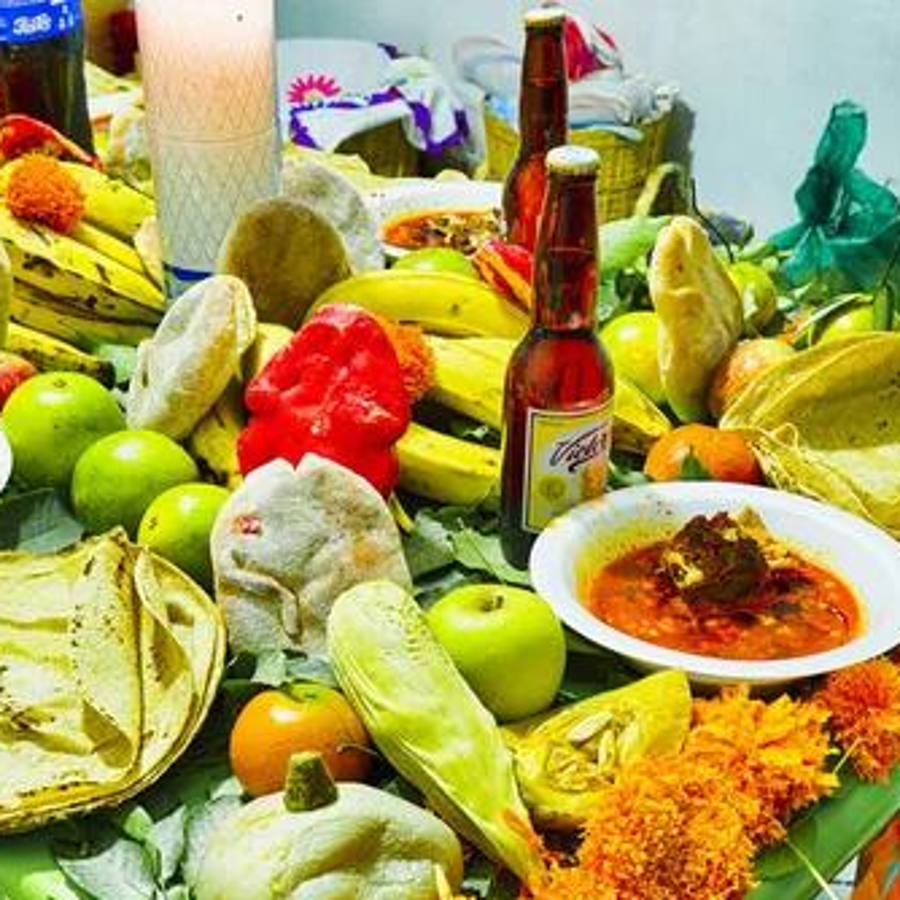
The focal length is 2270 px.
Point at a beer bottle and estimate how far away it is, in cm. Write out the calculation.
Pixel: (556, 367)
Edge pixels: (518, 567), (583, 146)
Apparent span = sqrt((583 - 518)^2 + (567 - 146)^2) = 426 px
Actual span ≈ 21.5 cm
Distance from the camera = focal length * actual span / apparent span = 2270 * 21.5 / 426 = 114.6 cm
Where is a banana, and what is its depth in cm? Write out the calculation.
Pixel: (429, 303)
Edge pixels: (324, 292), (529, 319)
Apparent span = sqrt((529 - 324)^2 + (319 - 292)^2) = 207 px
Actual span ≈ 12.2 cm
Distance from the camera = focal length * actual span / apparent span = 2270 * 12.2 / 207 = 133.8 cm
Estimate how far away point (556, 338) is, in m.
1.144
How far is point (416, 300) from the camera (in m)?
1.343
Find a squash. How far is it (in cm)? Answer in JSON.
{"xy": [319, 874], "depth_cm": 96.2}
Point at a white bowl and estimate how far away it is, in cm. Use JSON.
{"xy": [782, 518], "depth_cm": 118.2}
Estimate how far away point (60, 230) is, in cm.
146.7
